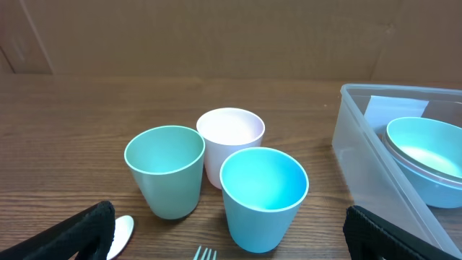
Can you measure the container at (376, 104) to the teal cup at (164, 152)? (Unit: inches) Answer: approximately 11.7 inches
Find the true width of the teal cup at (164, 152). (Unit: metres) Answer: approximately 0.068 metres
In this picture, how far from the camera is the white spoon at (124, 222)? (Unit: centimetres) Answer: approximately 24.9 centimetres
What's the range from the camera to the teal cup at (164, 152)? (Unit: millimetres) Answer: approximately 274 millimetres
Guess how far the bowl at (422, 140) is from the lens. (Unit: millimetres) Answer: approximately 336 millimetres
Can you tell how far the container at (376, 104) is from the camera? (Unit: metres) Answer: approximately 0.332 metres
